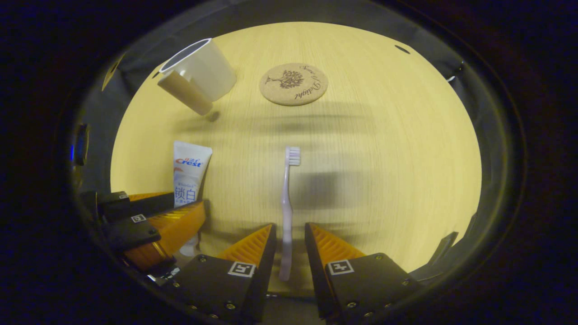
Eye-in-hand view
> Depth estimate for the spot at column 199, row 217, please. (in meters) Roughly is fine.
0.13 meters.
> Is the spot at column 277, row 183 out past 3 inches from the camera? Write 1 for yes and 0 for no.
1
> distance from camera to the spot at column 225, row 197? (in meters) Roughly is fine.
0.16 meters.
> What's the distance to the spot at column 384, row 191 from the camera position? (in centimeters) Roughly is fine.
14 centimeters.
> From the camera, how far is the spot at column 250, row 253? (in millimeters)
86 millimeters.
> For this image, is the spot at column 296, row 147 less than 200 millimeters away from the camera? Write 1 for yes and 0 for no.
1
